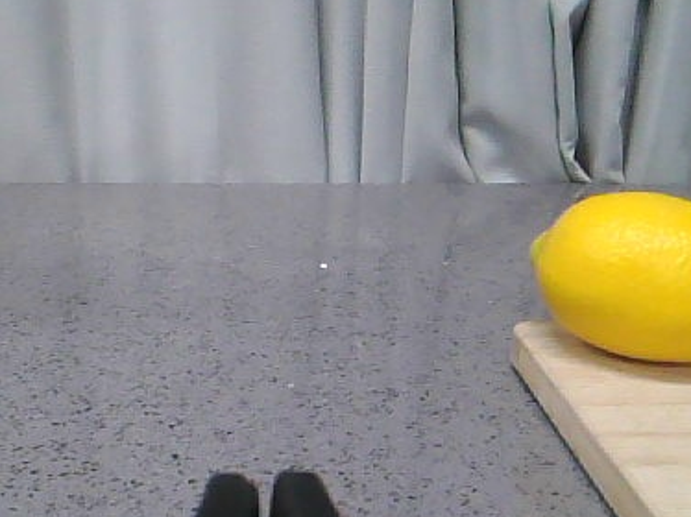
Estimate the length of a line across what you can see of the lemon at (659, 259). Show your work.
Actual size ≈ 6.4 cm
Edges: (659, 194), (659, 362)
Size in pixels = 362 - 194 = 168 px
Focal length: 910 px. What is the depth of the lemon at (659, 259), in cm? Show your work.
Distance = focal length × actual size / size in pixels = 910 × 6.4 / 168 = 34.7 cm
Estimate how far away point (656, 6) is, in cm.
67.0
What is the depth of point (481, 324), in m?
0.445
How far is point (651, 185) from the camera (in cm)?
71.3
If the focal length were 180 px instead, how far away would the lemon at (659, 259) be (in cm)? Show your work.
Distance = focal length × actual size / size in pixels = 180 × 6.4 / 168 = 6.9 cm
